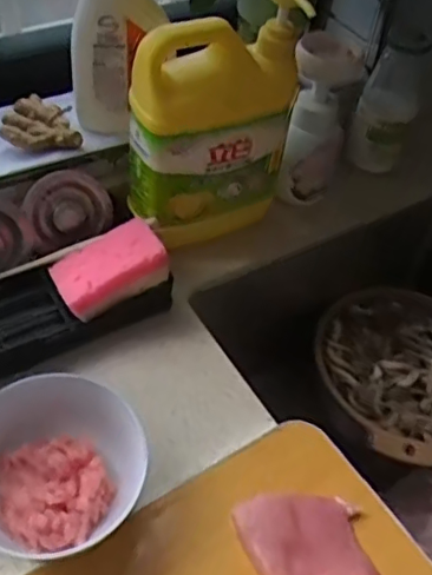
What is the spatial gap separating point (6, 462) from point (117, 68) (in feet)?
1.137

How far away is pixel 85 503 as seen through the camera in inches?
18.06

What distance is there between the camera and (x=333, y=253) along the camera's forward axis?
83.5cm

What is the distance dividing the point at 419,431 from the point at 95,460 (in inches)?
15.37

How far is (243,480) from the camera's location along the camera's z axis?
507 millimetres

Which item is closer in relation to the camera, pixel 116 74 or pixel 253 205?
pixel 116 74

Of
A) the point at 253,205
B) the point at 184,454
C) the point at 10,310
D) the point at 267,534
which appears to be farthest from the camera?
the point at 253,205

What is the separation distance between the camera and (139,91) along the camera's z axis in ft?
1.764

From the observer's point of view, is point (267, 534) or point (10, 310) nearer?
point (267, 534)

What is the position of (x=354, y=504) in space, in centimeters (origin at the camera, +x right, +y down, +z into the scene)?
(9.8, 15.4, 50.4)

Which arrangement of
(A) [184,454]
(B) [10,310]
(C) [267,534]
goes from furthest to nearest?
(B) [10,310] → (A) [184,454] → (C) [267,534]

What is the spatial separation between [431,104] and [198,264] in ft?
1.506

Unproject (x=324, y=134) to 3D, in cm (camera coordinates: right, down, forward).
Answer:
(11.0, -15.6, 68.4)

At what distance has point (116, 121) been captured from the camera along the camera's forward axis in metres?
0.637

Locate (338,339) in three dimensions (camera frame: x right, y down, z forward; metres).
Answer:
(0.141, 0.060, 0.802)

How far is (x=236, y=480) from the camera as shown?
1.662 ft

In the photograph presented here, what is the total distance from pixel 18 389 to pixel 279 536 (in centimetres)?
20.4

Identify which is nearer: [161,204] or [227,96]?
[227,96]

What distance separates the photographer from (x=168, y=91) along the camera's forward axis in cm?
53.3

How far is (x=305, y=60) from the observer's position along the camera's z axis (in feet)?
2.010

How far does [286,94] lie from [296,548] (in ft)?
1.168

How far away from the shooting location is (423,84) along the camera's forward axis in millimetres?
880
